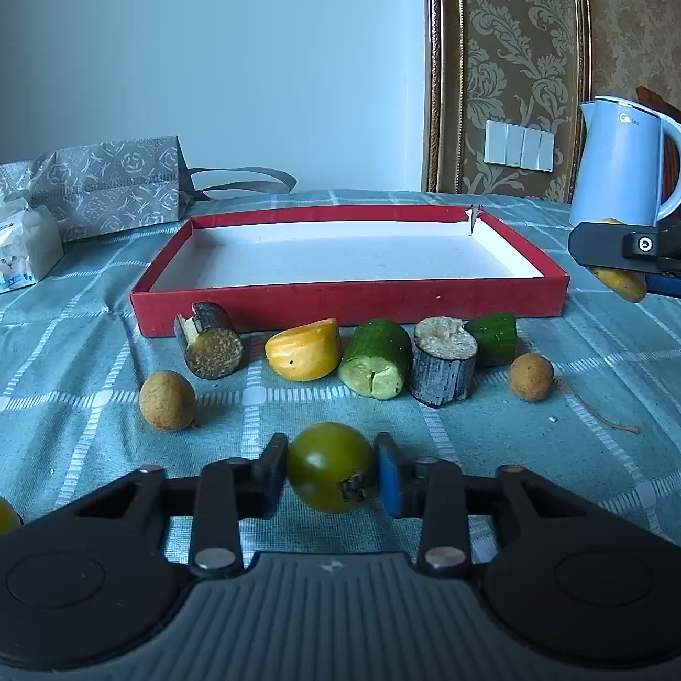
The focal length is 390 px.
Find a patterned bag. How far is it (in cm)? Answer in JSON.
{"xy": [110, 186], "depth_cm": 42.8}
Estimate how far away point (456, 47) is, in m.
0.54
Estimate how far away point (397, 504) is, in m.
0.10
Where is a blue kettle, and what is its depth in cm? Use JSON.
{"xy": [629, 163], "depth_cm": 40.6}
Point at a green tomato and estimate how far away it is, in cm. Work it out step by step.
Position in the image: (330, 467)
Endpoints: (331, 422), (331, 514)
Size in pixels = 514 - 422 = 92 px
Physical size ≈ 3.2 cm
Depth = focal length · physical size / size in pixels = 390 · 3.2 / 92 = 13.6 cm
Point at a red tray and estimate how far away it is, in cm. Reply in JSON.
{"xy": [351, 304], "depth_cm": 24.5}
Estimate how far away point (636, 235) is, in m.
0.12
